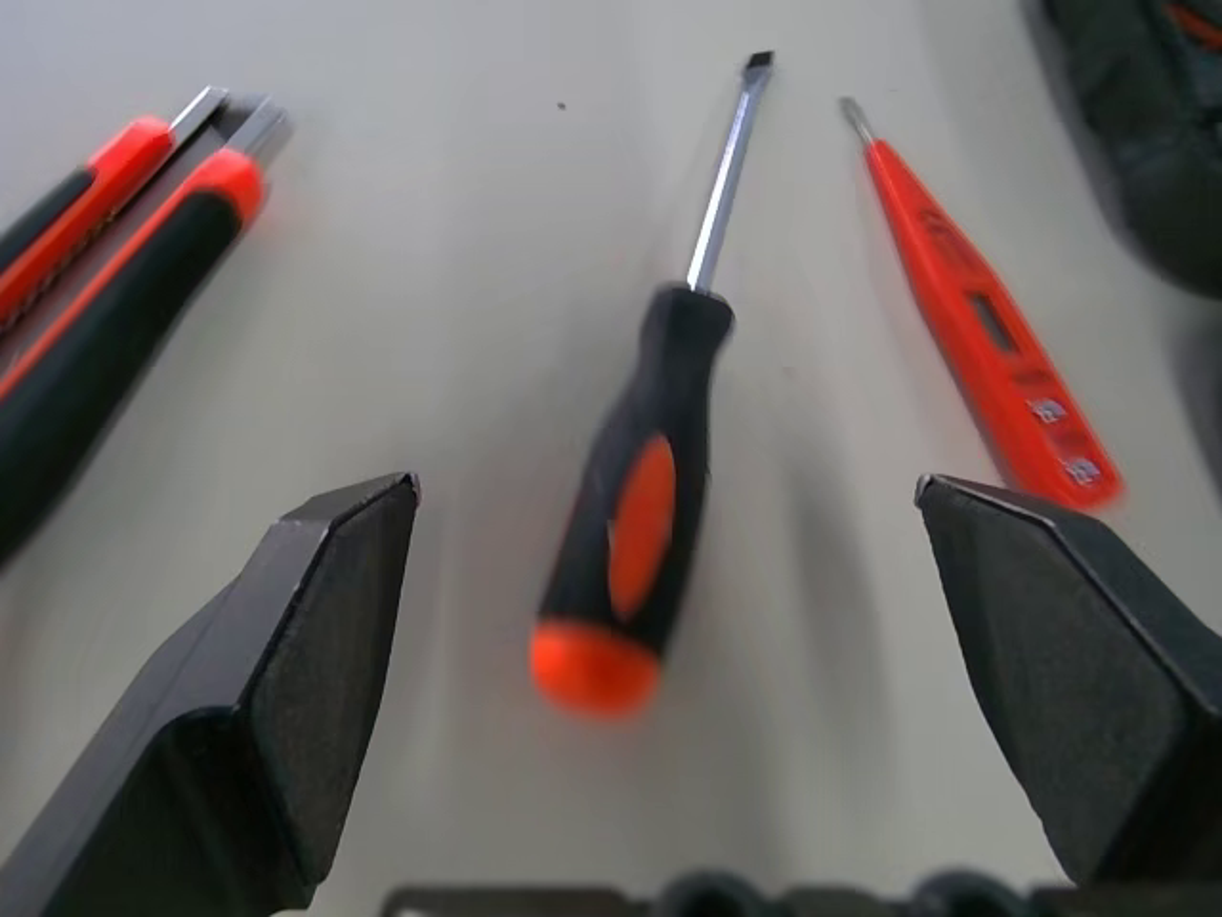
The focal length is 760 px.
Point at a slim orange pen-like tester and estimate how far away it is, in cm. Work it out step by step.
Location: (974, 316)
Edges: (932, 336), (1008, 290)
Apparent span = √((1008 - 932)² + (336 - 290)²) = 89 px
Physical span ≈ 1.8 cm
Distance from the camera = focal length × physical span / apparent span = 760 × 1.8 / 89 = 15.4 cm
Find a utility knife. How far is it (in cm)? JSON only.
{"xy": [105, 295], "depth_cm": 12.0}
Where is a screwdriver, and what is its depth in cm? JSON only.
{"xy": [650, 488], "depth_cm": 11.5}
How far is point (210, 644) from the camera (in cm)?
6.2
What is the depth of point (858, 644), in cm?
12.6
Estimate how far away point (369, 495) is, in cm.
8.7
